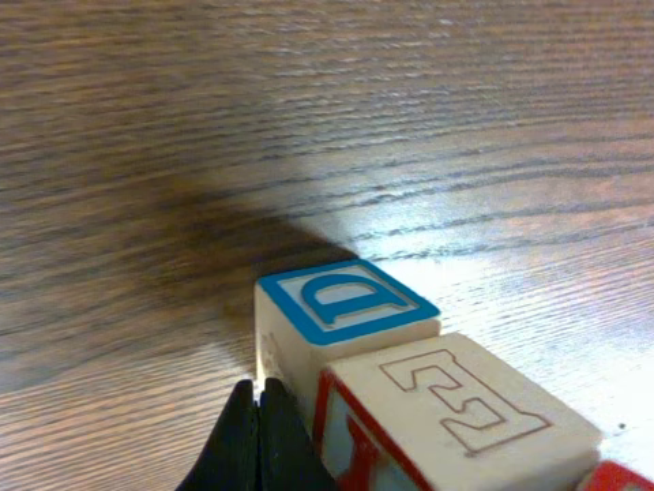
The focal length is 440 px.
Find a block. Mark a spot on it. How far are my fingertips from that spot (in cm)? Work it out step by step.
Where the fingertips would meet: pixel (258, 403), depth ≈ 9.5 cm
Block: pixel (435, 420), depth ≈ 6.6 cm
Ahead = object depth - fingertip depth = 6.6 - 9.5 = -2.9 cm
Right of the fingertips ≈ 2.7 cm
Down from the fingertips ≈ -0.7 cm
Distance = √(ahead² + right² + down²) = √((-2.9)² + 2.7² + (-0.7)²) = 4.0 cm
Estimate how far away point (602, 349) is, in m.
0.174
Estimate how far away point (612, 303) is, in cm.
16.4
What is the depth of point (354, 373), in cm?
7.6
